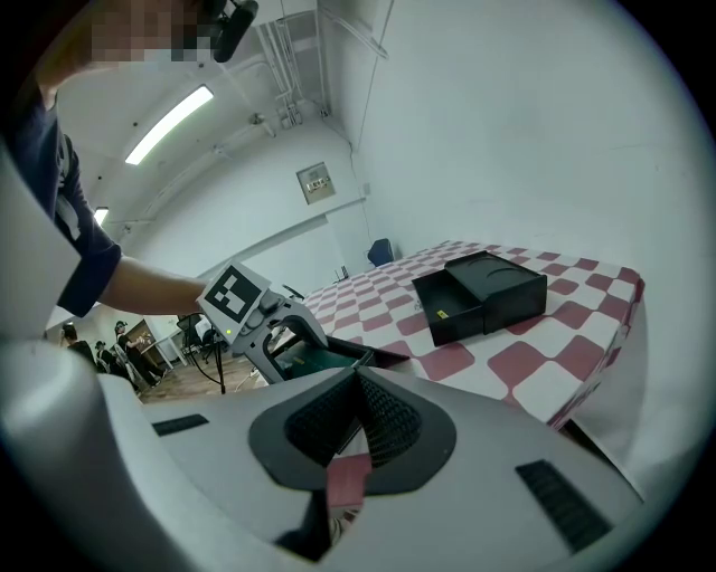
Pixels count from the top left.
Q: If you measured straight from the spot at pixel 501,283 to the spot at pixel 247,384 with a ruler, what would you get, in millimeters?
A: 2233 millimeters
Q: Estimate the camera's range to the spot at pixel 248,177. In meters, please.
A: 2.220 meters
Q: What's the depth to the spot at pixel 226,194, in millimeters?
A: 2244 millimeters
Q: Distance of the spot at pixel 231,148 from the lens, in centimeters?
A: 191.8 centimeters
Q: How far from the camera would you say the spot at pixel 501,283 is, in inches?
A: 11.0 inches
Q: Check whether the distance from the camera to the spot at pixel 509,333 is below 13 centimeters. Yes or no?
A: no
